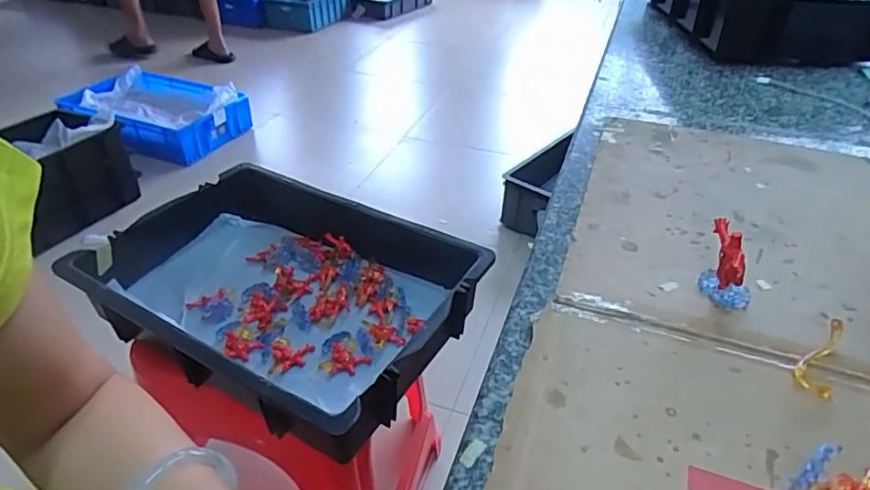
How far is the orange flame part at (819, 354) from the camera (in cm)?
33.2
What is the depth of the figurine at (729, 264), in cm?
38.1
